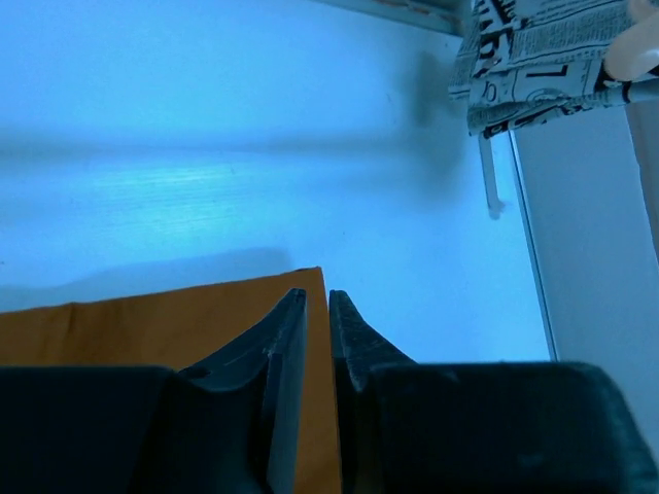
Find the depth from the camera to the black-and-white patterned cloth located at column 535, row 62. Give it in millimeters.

422 mm

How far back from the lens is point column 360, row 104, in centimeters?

51.0 cm

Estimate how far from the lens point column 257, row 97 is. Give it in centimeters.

42.8 cm

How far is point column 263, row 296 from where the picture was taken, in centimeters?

35.6 cm

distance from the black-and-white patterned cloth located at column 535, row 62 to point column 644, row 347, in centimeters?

52.2 cm

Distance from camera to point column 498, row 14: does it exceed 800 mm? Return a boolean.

False

